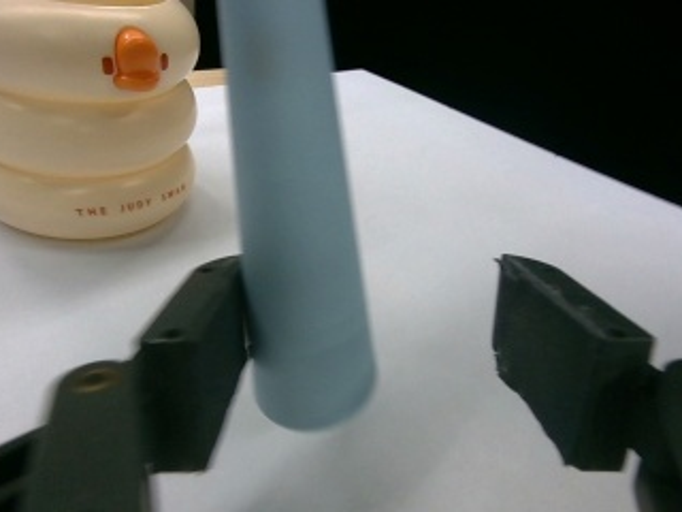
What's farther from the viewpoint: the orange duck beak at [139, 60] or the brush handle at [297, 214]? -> Between the orange duck beak at [139, 60] and the brush handle at [297, 214], the greater distance from the camera belongs to the orange duck beak.
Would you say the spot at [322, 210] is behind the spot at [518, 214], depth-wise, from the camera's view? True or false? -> False.
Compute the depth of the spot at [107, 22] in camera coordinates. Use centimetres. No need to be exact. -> Measured from the camera, the spot at [107, 22] is 16 cm away.
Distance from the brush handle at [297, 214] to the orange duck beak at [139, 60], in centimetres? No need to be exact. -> Taking depth into account, the orange duck beak at [139, 60] and the brush handle at [297, 214] are 12 cm apart.
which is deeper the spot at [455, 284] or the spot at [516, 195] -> Ranking the spot at [455, 284] and the spot at [516, 195] by depth, the farther comes out as the spot at [516, 195].
